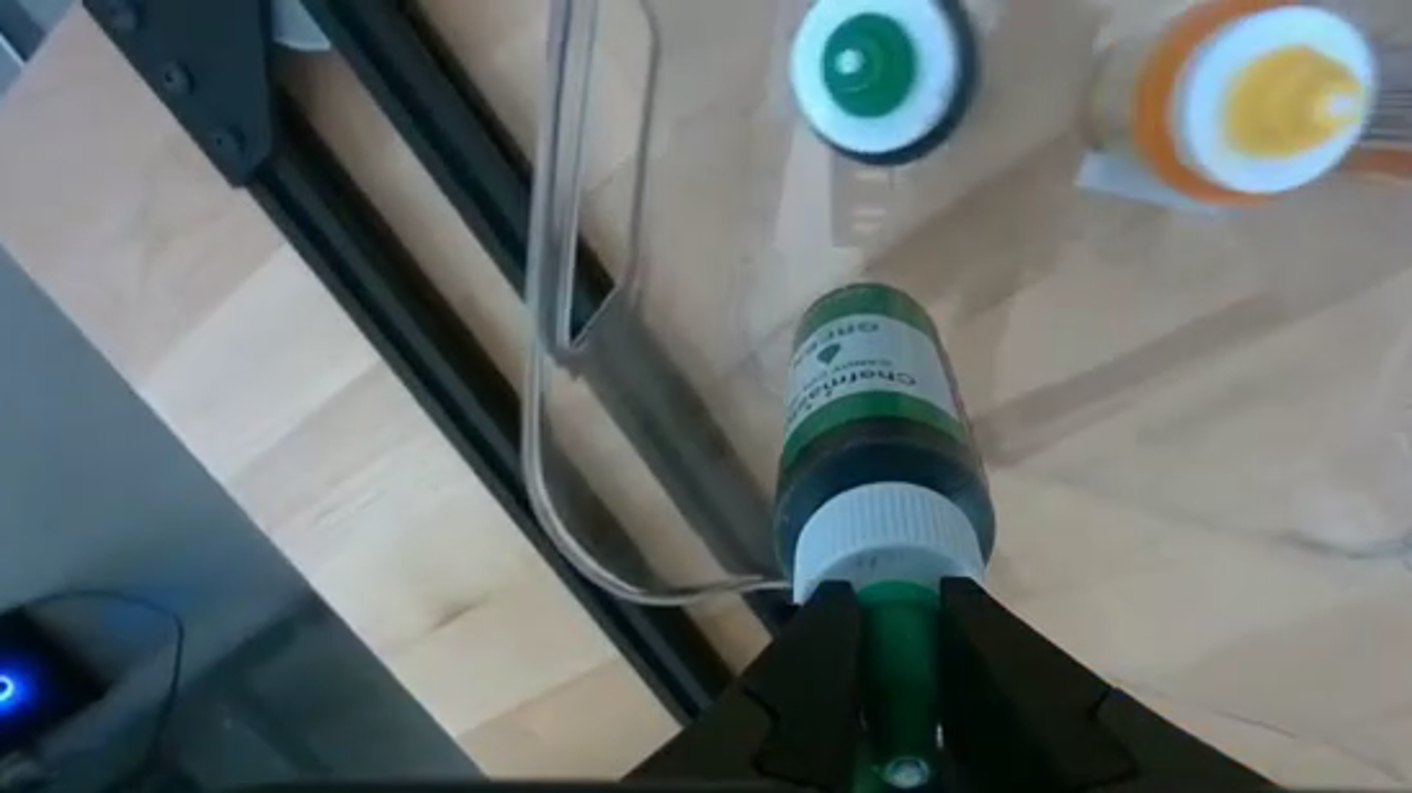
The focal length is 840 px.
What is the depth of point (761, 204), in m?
0.249
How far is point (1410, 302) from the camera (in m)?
0.227
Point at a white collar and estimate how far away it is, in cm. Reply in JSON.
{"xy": [879, 536], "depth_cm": 10.5}
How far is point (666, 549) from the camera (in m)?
0.304
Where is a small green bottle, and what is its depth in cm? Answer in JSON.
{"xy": [867, 400], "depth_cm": 12.9}
